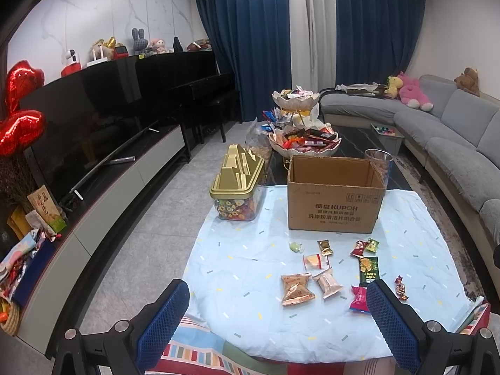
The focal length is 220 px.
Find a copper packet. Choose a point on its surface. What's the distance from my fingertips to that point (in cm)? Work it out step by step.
Where the fingertips would meet: at (277, 276), depth ≈ 13.1 cm
Copper packet: at (296, 290), depth ≈ 40.9 cm
Ahead = object depth − fingertip depth = 40.9 − 13.1 = 27.8 cm
Right of the fingertips ≈ 3.7 cm
Down from the fingertips ≈ 10.4 cm
Distance = √(ahead² + right² + down²) = √(27.8² + 3.7² + 10.4²) = 29.9 cm
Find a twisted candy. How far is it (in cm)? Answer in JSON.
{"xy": [402, 288], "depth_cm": 40.2}
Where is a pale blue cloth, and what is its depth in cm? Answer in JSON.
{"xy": [245, 297], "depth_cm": 43.9}
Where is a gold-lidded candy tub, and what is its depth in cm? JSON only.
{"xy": [238, 188], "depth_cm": 55.5}
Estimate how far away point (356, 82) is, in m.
2.261
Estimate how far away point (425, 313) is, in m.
0.360
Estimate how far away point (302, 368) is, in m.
0.392
